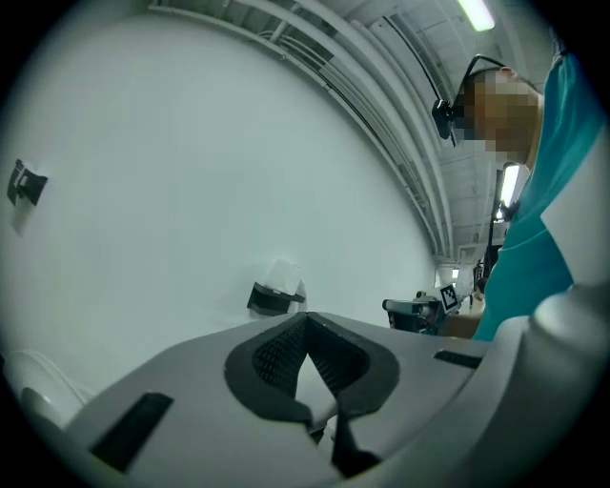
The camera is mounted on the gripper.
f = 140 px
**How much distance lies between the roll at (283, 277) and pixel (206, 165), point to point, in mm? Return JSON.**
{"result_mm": 476}

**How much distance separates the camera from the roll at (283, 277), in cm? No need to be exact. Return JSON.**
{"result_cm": 47}

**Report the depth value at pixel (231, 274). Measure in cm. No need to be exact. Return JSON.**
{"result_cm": 44}

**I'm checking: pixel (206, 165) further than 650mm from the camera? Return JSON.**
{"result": false}

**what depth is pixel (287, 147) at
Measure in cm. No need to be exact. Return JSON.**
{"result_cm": 61}

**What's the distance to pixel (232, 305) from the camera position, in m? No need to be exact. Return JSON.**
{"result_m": 0.43}

